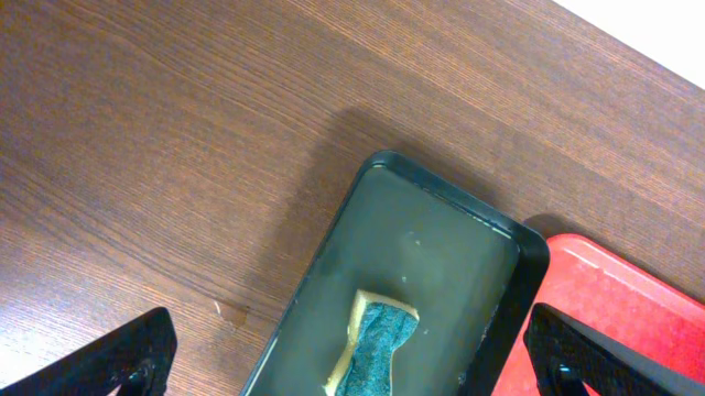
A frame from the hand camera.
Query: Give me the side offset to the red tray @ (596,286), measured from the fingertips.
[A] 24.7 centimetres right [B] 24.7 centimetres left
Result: A
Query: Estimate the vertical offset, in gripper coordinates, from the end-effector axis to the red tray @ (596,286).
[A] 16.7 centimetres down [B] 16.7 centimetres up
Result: A
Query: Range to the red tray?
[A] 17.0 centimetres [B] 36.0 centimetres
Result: B
